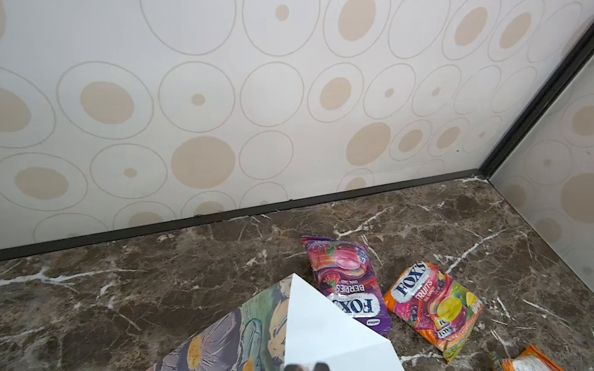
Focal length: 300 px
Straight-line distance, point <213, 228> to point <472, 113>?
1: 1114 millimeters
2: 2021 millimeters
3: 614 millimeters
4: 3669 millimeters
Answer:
3
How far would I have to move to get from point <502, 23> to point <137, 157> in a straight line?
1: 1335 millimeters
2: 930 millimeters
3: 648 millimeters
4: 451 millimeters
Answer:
3
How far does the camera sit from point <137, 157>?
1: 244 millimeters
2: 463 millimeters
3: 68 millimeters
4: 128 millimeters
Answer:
2
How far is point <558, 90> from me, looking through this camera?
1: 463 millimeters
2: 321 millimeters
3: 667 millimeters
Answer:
3
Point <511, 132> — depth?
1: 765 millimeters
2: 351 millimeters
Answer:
1
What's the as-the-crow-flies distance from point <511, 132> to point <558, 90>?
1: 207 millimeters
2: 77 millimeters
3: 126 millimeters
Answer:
3
